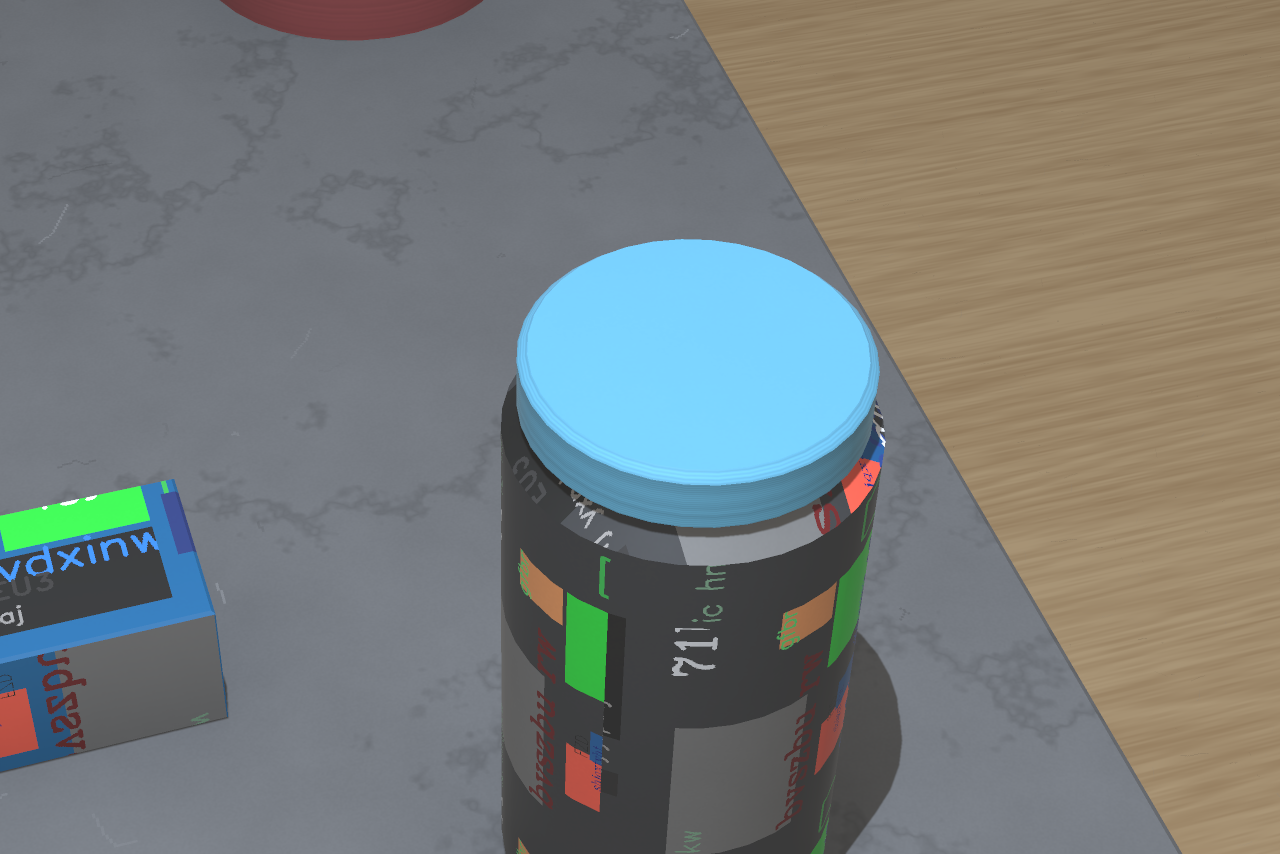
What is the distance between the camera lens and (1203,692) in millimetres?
1711

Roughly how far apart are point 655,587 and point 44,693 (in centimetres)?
17.9

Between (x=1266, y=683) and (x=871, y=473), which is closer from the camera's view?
(x=871, y=473)

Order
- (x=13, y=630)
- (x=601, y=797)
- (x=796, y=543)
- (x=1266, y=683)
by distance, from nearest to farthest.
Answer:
(x=796, y=543) < (x=601, y=797) < (x=13, y=630) < (x=1266, y=683)

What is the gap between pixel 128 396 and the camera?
66.8cm

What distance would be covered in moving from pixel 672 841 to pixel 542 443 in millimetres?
102

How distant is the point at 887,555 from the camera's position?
2.085ft

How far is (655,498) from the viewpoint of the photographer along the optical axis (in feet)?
1.449

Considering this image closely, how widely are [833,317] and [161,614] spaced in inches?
7.27

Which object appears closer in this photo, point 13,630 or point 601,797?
point 601,797

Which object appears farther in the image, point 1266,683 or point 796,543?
point 1266,683

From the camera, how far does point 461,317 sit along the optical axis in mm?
697

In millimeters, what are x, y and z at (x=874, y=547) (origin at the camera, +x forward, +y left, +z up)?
(637, -61, -32)

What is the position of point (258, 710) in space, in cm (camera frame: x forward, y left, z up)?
(59.0, 9.2, -6.9)

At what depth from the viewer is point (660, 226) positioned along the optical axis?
2.394 feet

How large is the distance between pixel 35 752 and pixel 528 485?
0.178 meters

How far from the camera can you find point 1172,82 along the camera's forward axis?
2.240 m

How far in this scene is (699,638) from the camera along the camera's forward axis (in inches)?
18.20

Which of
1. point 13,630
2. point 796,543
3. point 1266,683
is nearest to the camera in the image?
point 796,543

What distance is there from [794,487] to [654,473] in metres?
0.027

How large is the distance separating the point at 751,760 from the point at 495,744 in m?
0.110

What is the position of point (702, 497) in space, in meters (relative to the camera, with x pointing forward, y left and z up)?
(0.440, -0.011, -0.013)

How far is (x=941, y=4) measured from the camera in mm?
2317
